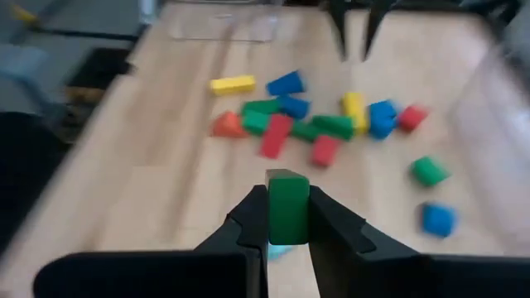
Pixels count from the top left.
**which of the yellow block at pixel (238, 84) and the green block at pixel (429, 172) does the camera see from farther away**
yellow block

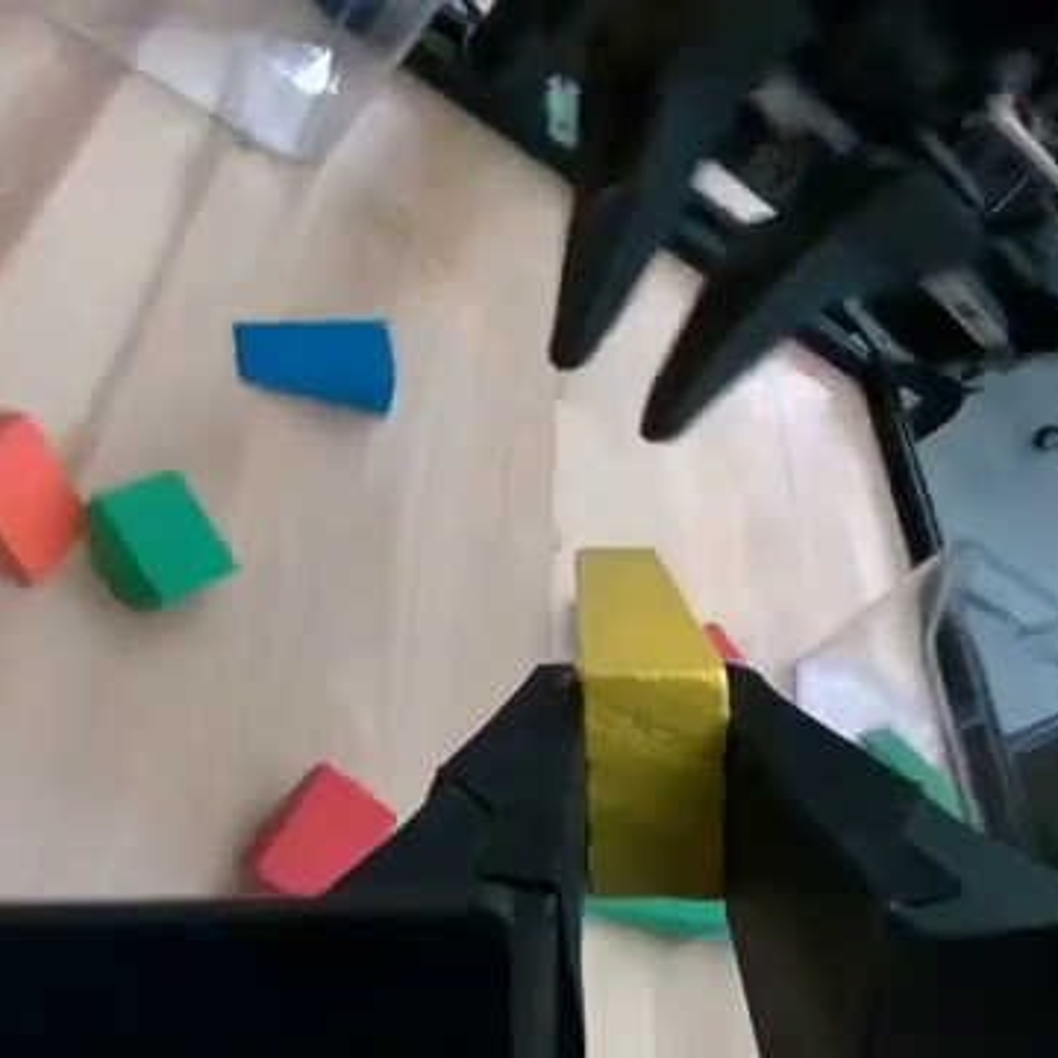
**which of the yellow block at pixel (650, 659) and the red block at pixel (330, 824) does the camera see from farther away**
red block

